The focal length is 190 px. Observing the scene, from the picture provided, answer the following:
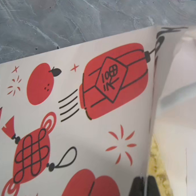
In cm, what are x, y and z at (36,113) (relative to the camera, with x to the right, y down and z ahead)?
(-6.2, 1.4, 23.2)

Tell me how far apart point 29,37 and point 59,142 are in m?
0.286

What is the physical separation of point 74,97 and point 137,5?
313mm

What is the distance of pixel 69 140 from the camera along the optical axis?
197 millimetres

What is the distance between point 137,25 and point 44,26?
0.195 m

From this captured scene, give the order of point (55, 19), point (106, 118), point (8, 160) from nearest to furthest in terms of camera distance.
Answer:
point (106, 118) < point (8, 160) < point (55, 19)

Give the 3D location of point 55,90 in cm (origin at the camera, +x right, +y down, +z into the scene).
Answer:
(-4.4, -0.9, 22.7)

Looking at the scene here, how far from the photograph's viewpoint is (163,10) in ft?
1.318

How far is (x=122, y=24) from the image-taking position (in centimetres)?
40.1

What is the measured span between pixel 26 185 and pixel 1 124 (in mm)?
94

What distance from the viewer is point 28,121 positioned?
0.237 m

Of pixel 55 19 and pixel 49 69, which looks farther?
pixel 55 19

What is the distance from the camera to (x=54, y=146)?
0.204m

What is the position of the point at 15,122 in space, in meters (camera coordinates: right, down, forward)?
(-0.090, 0.025, 0.255)

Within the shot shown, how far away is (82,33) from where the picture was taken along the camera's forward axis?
406 millimetres

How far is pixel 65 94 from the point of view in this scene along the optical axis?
21.4 centimetres

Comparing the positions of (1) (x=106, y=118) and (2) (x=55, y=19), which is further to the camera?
(2) (x=55, y=19)

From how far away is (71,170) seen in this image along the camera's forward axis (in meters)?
0.189

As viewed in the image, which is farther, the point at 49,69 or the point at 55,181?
the point at 49,69

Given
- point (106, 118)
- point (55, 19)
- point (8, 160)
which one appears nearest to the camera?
point (106, 118)

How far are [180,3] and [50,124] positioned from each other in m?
0.382

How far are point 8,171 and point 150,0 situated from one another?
0.402 meters

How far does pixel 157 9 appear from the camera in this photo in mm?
406
